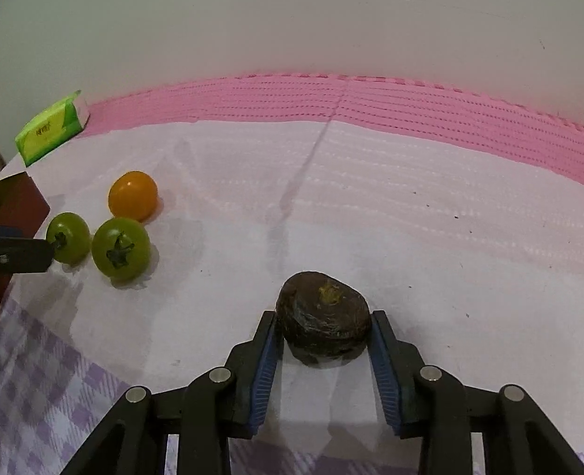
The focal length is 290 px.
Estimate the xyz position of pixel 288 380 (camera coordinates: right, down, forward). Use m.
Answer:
(-0.003, 0.059, 0.109)

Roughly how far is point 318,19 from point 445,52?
167 mm

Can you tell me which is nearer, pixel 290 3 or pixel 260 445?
pixel 260 445

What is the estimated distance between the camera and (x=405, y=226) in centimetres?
15.9

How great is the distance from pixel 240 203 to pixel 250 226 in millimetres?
23

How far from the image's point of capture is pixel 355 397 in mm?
102

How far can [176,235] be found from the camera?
173 mm

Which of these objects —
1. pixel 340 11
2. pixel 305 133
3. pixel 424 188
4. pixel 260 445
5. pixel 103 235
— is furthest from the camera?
pixel 340 11

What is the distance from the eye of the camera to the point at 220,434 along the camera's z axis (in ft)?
0.183

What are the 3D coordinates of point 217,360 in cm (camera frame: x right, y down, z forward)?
(-3.4, 5.5, 11.9)

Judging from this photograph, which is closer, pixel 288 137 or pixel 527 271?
pixel 527 271

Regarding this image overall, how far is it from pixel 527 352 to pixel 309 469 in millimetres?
115

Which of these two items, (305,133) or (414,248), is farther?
(305,133)

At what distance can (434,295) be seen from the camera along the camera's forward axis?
12.7cm

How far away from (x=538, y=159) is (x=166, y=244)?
0.332 metres

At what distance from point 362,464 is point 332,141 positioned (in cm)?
21.7

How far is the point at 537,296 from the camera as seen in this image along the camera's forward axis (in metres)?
0.115

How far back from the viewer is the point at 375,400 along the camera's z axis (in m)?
0.099

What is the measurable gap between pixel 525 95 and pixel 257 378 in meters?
0.448

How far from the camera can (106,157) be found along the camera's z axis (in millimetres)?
268

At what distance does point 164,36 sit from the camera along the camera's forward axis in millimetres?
343

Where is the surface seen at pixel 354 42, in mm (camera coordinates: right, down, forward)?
(73, -253, 305)

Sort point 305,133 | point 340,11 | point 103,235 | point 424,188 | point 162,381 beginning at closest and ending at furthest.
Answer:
point 162,381
point 103,235
point 424,188
point 305,133
point 340,11
